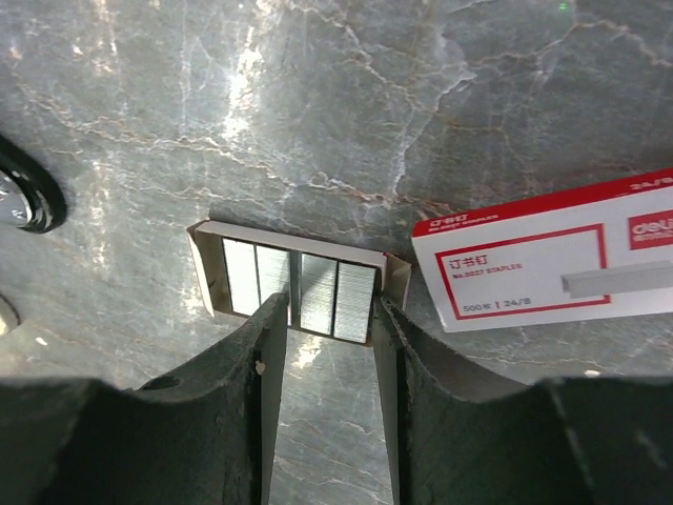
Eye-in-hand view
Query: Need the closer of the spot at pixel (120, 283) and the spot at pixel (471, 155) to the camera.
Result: spot at pixel (471, 155)
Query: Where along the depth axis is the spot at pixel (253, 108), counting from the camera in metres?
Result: 0.122
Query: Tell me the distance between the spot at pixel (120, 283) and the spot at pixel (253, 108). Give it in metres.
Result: 0.118
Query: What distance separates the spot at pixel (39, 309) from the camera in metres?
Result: 0.226
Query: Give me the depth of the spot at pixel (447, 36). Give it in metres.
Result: 0.097
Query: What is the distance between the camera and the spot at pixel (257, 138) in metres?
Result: 0.127
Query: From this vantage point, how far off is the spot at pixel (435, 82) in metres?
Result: 0.104
